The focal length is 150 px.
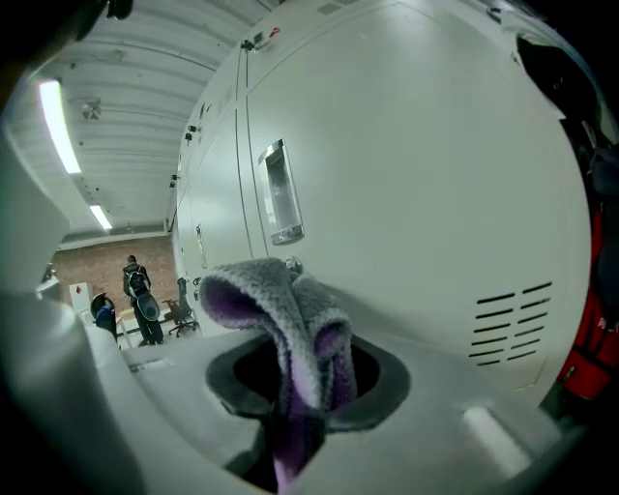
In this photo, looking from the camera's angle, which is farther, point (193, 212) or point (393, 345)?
point (193, 212)

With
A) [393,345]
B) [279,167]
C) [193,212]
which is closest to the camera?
[393,345]

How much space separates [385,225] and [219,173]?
274mm

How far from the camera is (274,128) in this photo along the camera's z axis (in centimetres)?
13.6

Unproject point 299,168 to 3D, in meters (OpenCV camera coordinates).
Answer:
(-0.010, -0.073, 0.125)

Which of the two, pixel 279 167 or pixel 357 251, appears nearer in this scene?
pixel 357 251

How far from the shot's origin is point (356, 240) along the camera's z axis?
105mm

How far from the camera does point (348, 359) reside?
0.065 meters

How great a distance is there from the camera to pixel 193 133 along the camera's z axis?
34.9 centimetres

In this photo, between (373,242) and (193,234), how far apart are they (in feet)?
1.448

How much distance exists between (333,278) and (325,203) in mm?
63

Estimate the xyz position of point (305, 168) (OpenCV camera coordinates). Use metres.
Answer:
(-0.004, -0.071, 0.121)

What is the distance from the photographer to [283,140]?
0.429 ft

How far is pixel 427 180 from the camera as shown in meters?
0.072

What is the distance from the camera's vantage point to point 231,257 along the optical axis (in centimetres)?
21.7

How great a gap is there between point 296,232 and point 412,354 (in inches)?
6.09

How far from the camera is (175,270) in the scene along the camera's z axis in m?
3.382
